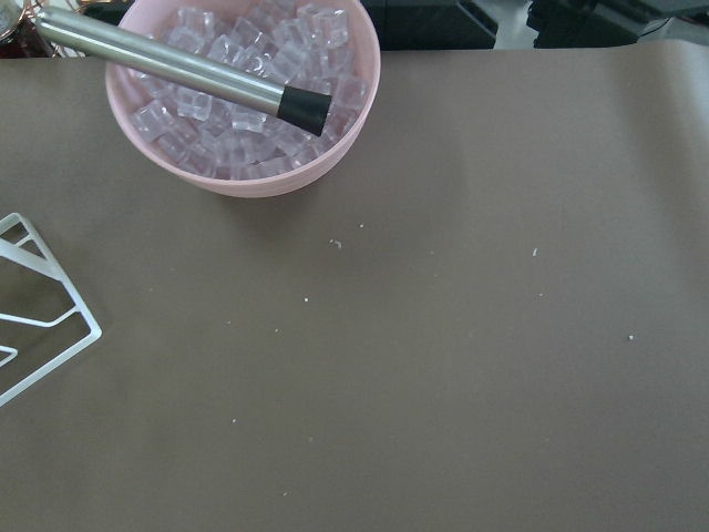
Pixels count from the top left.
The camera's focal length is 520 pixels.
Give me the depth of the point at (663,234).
approx. 437 mm
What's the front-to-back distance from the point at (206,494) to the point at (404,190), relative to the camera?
approx. 66 mm
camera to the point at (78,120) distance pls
approx. 466 mm
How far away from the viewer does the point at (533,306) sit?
approx. 420 mm
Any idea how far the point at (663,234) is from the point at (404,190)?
approx. 222 mm
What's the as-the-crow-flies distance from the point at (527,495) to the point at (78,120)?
approx. 493 mm
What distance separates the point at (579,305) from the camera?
approx. 420 mm
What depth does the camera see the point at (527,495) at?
approx. 382 mm
